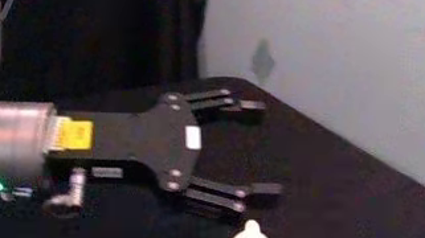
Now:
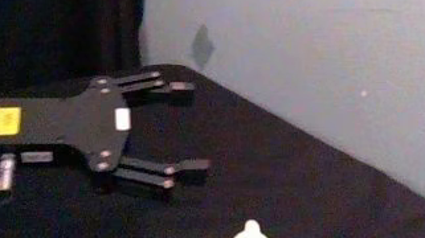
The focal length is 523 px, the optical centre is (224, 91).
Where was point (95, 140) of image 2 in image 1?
[166, 159]
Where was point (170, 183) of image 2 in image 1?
[241, 206]
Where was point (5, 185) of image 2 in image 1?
[76, 200]
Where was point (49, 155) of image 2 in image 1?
[119, 171]
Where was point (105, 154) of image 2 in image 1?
[176, 173]
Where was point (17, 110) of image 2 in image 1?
[89, 124]
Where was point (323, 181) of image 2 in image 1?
[389, 208]
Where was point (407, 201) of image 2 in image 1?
out of view
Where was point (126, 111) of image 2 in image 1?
[196, 129]
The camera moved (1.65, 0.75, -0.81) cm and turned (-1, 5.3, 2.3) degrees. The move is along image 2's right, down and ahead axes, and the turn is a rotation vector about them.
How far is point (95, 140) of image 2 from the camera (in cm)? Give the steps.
Same point in image 1: (166, 159)
Lens distortion: small
Without the rotation = (166, 159) rotated by (1, -5.3, -2.3) degrees = (119, 154)
Disparity in x = 119 − 95 = 24 px
Pixels from centre = 119 − 224 = -105 px
Depth = (focal length × move right − pixels from centre × move ahead) / disparity = (523 × 1.65 − (-105) × (-0.81)) / 24 = (862.95 − 85.05) / 24 = 777.9 / 24 = 32.4 cm
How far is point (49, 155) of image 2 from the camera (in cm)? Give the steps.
Same point in image 1: (119, 171)
Lens distortion: small
Without the rotation = (119, 171) rotated by (1, -5.3, -2.3) degrees = (71, 169)
Disparity in x = 71 − 49 = 22 px
Pixels from centre = 71 − 224 = -153 px
Depth = (focal length × move right − pixels from centre × move ahead) / disparity = (523 × 1.65 − (-153) × (-0.81)) / 22 = (862.95 − 123.93) / 22 = 739.02 / 22 = 33.6 cm
